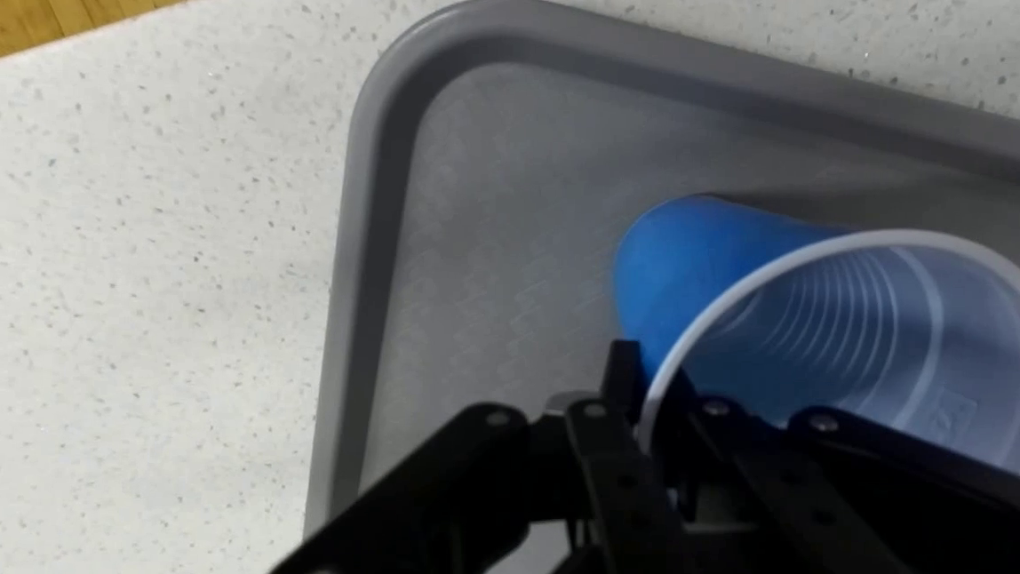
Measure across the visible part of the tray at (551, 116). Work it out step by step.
True span ≈ 23.5 cm
Opposite edges: (333, 280), (987, 113)
Apparent span = √((987 − 333)² + (280 − 113)²) = 675 px
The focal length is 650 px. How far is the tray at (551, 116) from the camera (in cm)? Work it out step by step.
Depth = focal length × true span ÷ apparent span = 650 × 23.5 ÷ 675 = 22.6 cm
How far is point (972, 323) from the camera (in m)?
0.159
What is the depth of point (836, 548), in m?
0.082
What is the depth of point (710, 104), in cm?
22.7
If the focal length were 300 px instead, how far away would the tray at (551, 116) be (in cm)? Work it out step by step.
Depth = focal length × true span ÷ apparent span = 300 × 23.5 ÷ 675 = 10.4 cm
